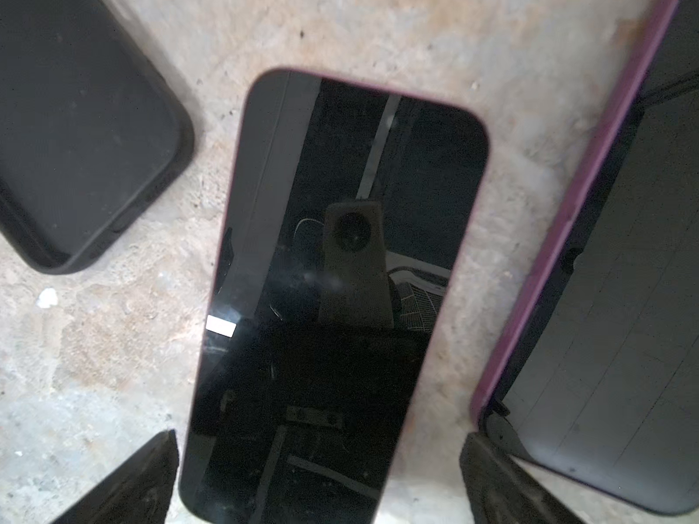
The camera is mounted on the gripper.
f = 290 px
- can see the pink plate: Nope.
